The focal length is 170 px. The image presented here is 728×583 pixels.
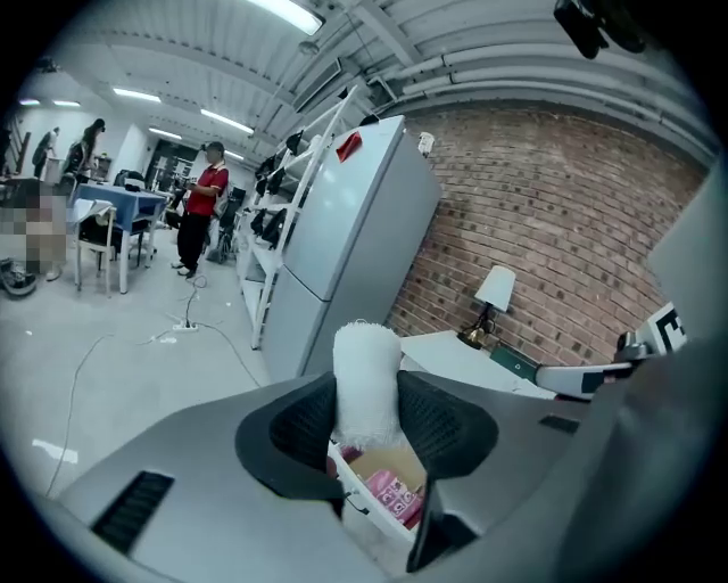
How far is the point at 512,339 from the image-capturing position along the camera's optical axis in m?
0.70

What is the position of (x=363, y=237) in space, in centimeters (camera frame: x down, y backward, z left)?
(-22.3, -70.4, 0.2)

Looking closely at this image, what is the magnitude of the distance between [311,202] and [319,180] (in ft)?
0.45

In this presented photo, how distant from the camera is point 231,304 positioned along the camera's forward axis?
154.7 centimetres

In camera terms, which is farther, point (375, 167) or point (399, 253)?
point (399, 253)

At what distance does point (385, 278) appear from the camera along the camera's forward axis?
942 mm

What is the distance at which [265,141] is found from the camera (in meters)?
2.90

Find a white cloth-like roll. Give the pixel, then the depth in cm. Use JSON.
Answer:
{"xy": [365, 376], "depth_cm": 8.4}

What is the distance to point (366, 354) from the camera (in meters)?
0.09

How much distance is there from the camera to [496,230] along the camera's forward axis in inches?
31.95

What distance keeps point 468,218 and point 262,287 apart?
194.9cm

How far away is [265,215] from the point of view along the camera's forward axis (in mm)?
1499

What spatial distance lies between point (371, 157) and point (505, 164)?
930 millimetres

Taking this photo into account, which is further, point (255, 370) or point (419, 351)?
point (255, 370)

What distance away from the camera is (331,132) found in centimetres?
86.5

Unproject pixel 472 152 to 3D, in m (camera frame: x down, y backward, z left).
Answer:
(-1.002, -0.920, -0.785)

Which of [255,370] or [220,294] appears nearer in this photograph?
[255,370]

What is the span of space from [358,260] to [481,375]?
632mm
